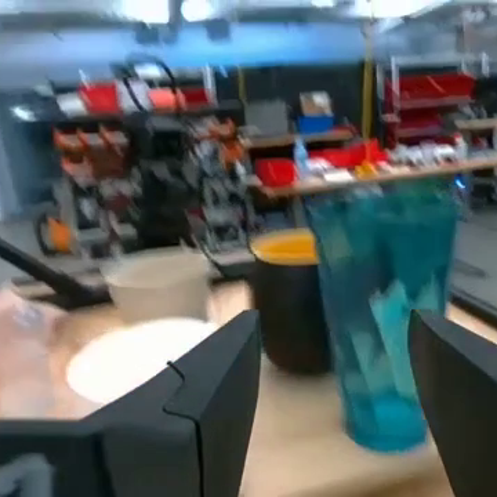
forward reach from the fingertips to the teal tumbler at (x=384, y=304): 13.0cm
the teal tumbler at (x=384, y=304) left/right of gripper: right
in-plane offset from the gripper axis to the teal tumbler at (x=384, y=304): right by 4.2cm / down by 6.1cm
